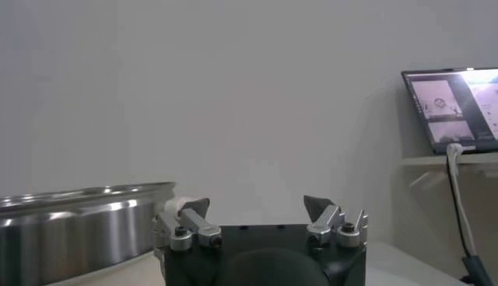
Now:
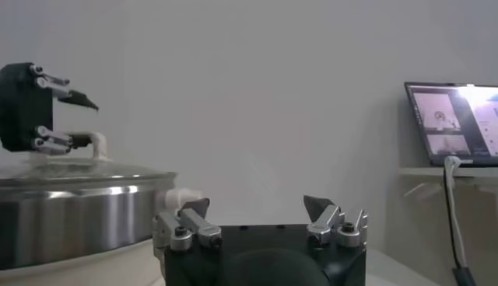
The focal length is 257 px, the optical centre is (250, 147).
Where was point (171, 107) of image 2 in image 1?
[169, 115]
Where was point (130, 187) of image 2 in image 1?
[129, 202]
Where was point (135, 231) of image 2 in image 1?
[138, 244]
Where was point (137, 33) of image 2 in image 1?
[130, 43]
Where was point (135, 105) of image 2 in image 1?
[133, 115]
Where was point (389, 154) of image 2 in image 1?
[391, 145]
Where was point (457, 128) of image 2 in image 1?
[459, 114]
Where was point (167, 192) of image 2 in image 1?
[166, 202]
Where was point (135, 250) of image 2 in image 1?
[138, 263]
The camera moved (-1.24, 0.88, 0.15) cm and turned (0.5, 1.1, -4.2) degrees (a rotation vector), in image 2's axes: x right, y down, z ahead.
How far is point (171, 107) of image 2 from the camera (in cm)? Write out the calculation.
Same point in image 1: (169, 115)
Lens distortion: small
With the camera's turn undone = (169, 115) rotated by (-0.5, -1.1, 4.2) degrees = (166, 111)
Parallax in x = 166 - 171 = -5 px, too small to triangulate
Depth: about 67.8 cm
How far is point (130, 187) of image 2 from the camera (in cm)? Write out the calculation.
Same point in image 1: (129, 202)
Lens distortion: small
With the camera's turn undone = (129, 202) rotated by (-0.5, -1.1, 4.2) degrees = (119, 196)
Parallax in x = 119 - 130 = -11 px
Pixels from centre = 119 - 250 = -131 px
Depth = (focal length * move right - pixels from centre * move ahead) / parallax = (257 * (-1.24) - (-131) * 0.15) / (-11) = (-318.68 - (-19.65)) / (-11) = -299.03 / (-11) = 27.2 cm
